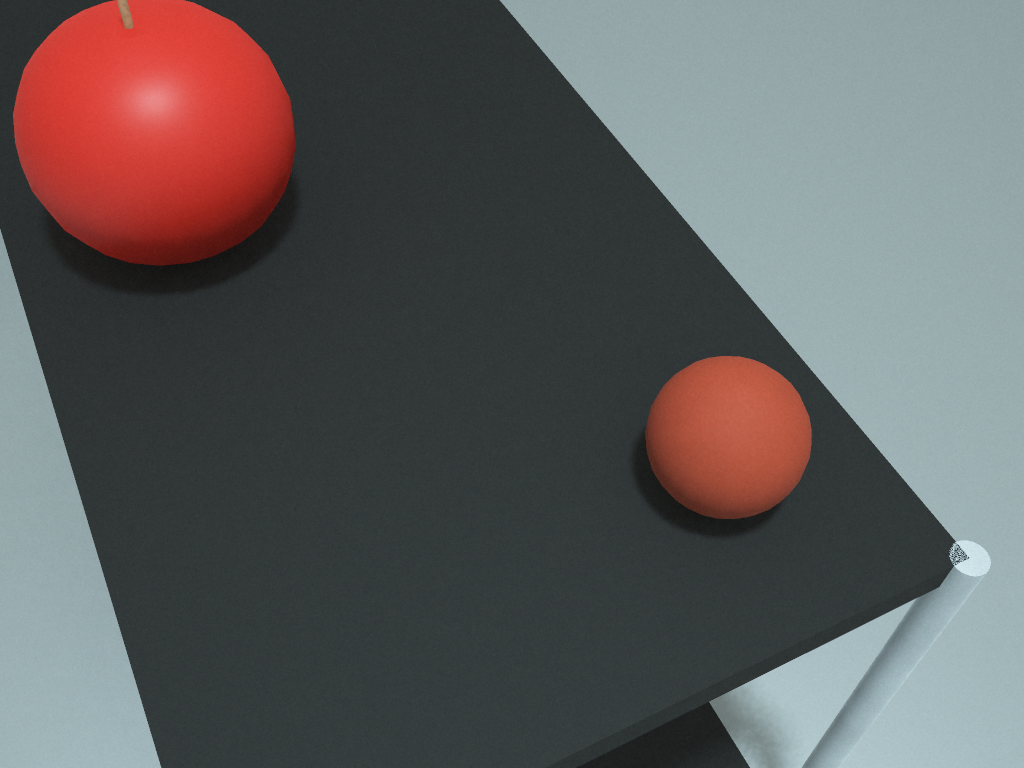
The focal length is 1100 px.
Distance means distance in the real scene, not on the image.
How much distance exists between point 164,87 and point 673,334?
152 mm

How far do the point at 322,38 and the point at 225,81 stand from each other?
124 millimetres

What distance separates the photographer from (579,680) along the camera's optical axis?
0.25 meters

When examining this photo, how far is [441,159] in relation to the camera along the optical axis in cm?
35.9

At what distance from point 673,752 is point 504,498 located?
0.23 meters

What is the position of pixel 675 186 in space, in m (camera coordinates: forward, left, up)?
(0.686, -0.102, 0.124)

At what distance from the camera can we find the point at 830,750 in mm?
367

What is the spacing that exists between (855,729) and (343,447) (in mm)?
190

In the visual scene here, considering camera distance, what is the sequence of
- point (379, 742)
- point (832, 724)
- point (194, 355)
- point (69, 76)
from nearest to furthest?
1. point (379, 742)
2. point (69, 76)
3. point (194, 355)
4. point (832, 724)

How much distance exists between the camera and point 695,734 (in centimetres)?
45.9

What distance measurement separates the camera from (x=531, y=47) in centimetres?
39.9

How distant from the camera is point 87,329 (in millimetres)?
310

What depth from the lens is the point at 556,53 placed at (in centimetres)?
76.9

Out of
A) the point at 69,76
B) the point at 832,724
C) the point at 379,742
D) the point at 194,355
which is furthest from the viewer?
the point at 832,724

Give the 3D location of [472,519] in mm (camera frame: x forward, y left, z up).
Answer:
(275, 10, -34)

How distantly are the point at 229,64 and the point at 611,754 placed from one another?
1.020 ft

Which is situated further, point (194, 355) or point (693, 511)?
point (194, 355)

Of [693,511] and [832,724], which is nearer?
[693,511]

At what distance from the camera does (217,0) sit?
412 mm

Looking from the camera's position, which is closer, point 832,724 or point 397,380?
point 397,380

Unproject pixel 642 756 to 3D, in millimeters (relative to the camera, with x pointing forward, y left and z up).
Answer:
(452, -54, -154)

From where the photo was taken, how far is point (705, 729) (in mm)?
460

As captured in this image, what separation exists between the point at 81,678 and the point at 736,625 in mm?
333
